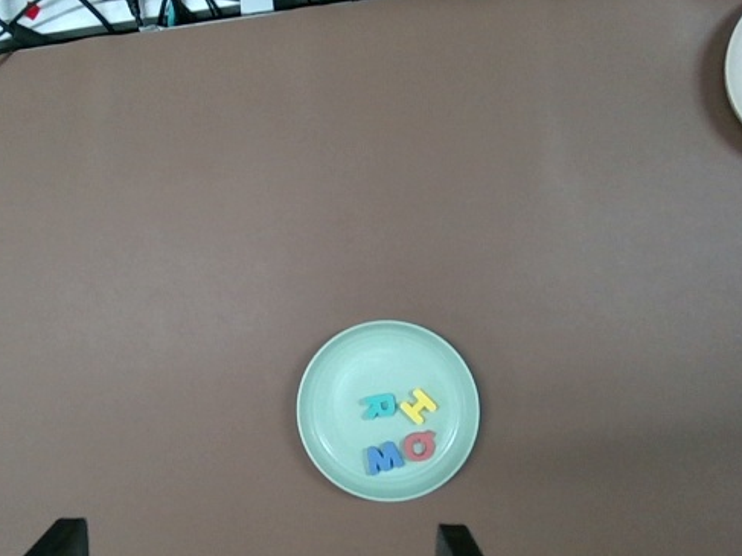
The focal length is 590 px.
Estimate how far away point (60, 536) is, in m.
0.14
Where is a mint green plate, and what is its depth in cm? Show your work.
Pixel: (375, 358)
Endpoints: (297, 411), (479, 411)
Span in the image = 479 - 297 = 182 px
Actual span: about 19.9 cm
Depth = focal length * actual span / span in the image = 590 * 19.9 / 182 = 64.5 cm
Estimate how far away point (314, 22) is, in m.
0.69
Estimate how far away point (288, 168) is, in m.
0.69
